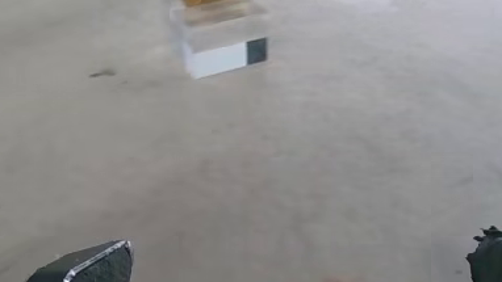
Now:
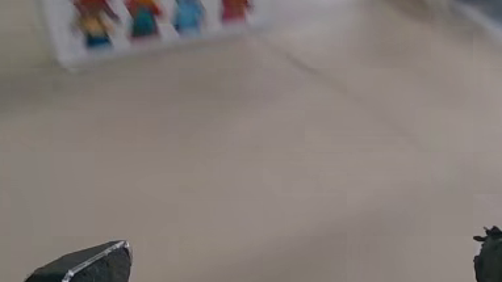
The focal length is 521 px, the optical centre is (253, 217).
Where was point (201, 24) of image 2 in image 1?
out of view
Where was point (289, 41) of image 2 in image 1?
out of view
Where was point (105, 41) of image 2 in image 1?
out of view
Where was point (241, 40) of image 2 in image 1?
out of view
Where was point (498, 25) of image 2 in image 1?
out of view
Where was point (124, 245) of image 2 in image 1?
on the gripper
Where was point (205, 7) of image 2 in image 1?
out of view
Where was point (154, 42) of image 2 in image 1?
out of view
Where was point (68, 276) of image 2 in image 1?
on the gripper
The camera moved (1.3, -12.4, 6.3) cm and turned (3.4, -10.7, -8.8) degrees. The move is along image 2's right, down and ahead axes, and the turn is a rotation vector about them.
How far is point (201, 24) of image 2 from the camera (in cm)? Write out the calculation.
In image 1: out of view, so can't triangulate
Estimated depth: about 37.3 cm
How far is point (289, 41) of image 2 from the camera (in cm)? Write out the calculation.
In image 1: out of view, so can't triangulate
Estimated depth: about 36.7 cm
